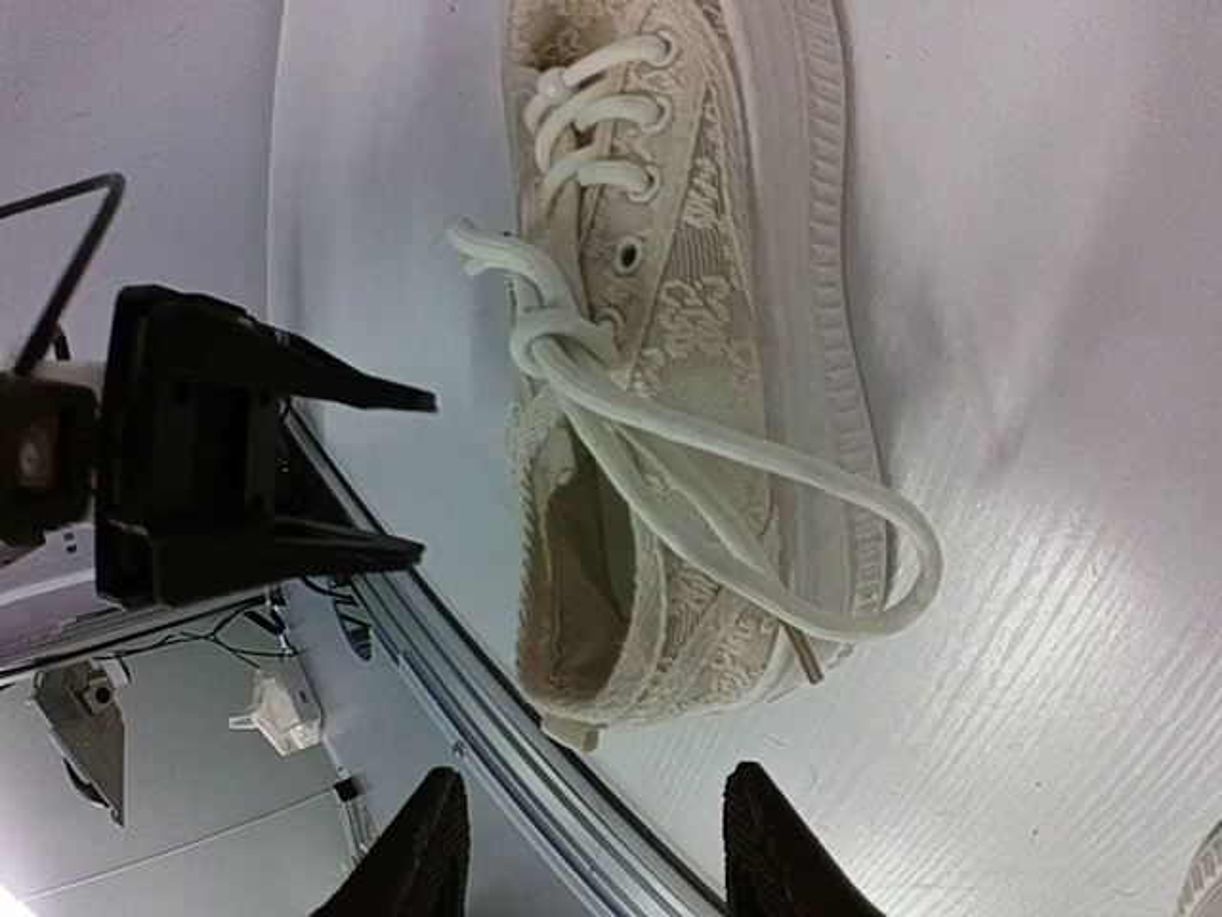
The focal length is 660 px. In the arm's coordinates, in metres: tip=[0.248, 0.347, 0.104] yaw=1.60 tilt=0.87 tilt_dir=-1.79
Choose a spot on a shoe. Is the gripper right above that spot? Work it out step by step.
Shoe: pixel (707, 558)
Where the gripper would land: (804, 659)
Error right in the picture ~ -0.012 m
Error up in the picture ~ 0.025 m
Picture right, in the arm's axes = (cos(yaw), sin(yaw)) = (cos(1.60), sin(1.60)) = (-0.029, 1.000)
Picture up, in the arm's axes = (-sin(yaw), cos(yaw)) = (-1.000, -0.029)
Move = error right * picture right + error up * picture up = -0.012 * (-0.029, 1.000) + 0.025 * (-1.000, -0.029) = (-0.025, -0.013) m
New position = tip + move = (0.248, 0.347) + (-0.025, -0.013) = (0.223, 0.334) m
Distance to move = sqrt((-0.025)**2 + (-0.013)**2) = 0.028 m
Lined up (within 0.02 m)? 0.028 >= 0.02, so no
